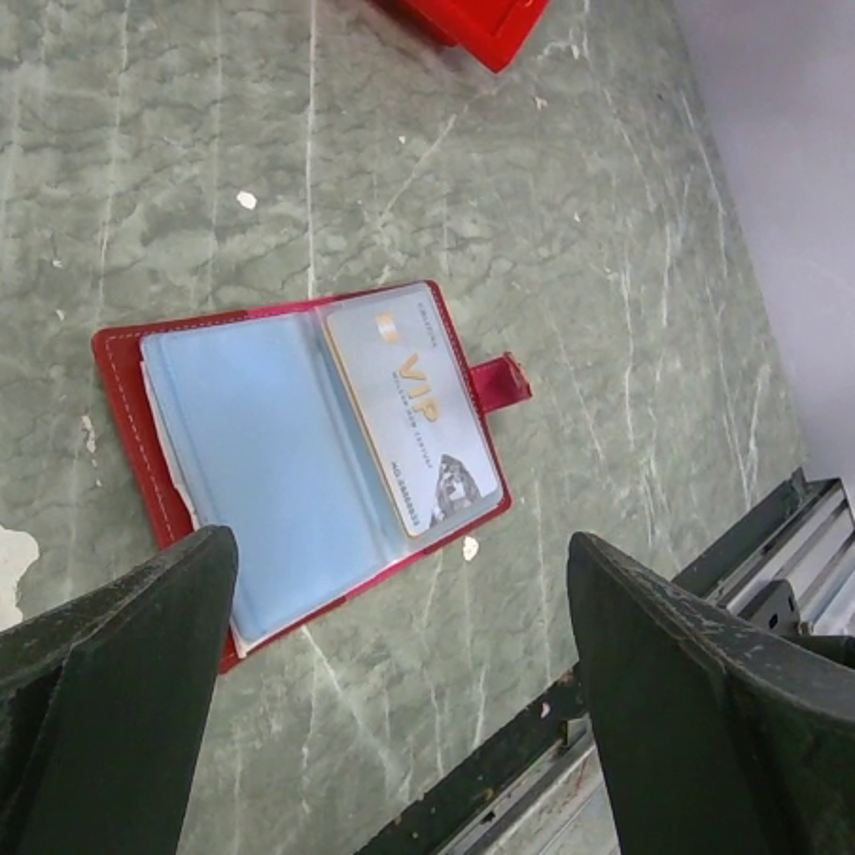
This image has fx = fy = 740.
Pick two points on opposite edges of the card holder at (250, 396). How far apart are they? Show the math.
True size ~ 10.1 cm
Edges: (267, 310), (396, 569)
Size in pixels = sqrt((396 - 267)**2 + (569 - 310)**2) = 289 px
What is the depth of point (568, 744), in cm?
34.3
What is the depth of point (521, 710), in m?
0.31
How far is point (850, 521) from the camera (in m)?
0.64
